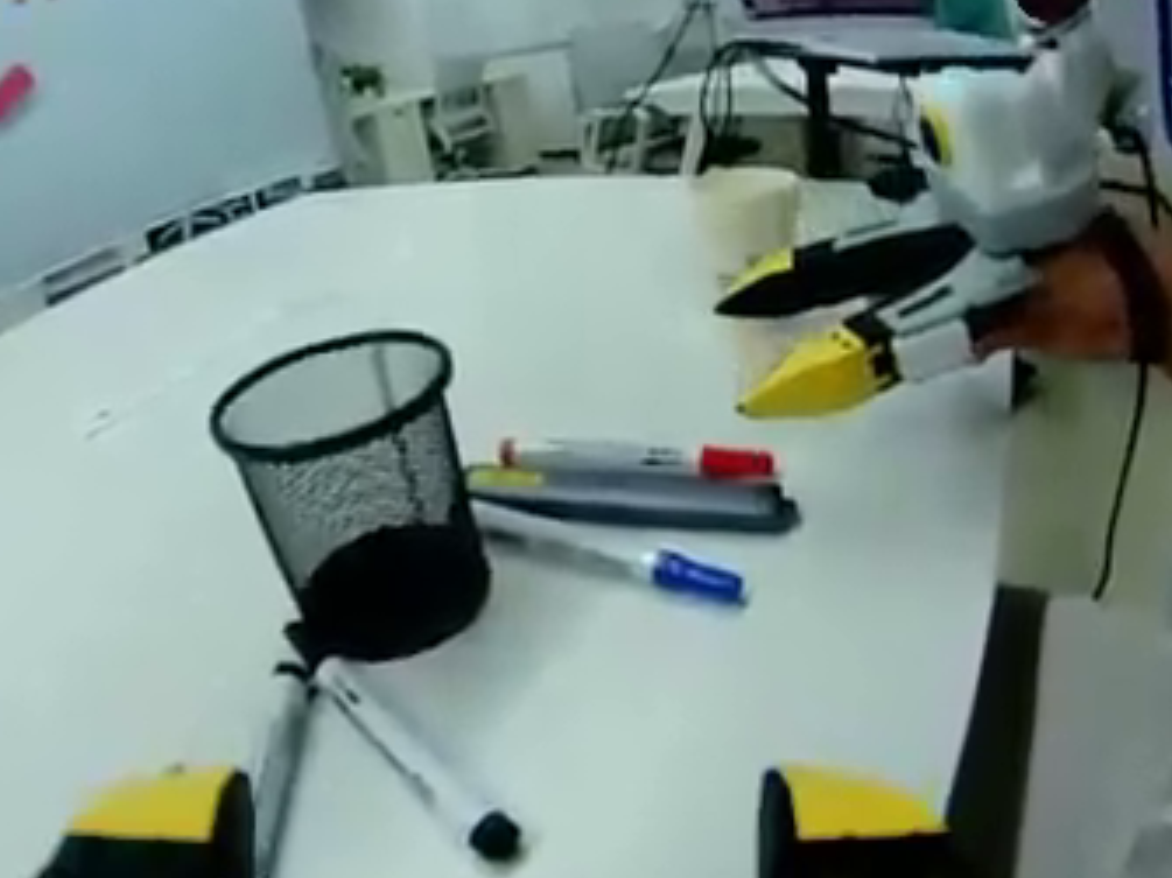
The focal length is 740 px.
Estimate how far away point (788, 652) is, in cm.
23.2
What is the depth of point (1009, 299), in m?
0.242
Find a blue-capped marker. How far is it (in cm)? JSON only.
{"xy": [554, 540], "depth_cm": 29.6}
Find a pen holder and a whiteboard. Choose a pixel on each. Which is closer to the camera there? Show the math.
Pen holder: at (376, 575), depth ≈ 24.6 cm
Whiteboard: at (110, 92), depth ≈ 115.7 cm
Comparison: 24.6 < 115.7
Answer: pen holder
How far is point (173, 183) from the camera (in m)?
1.308
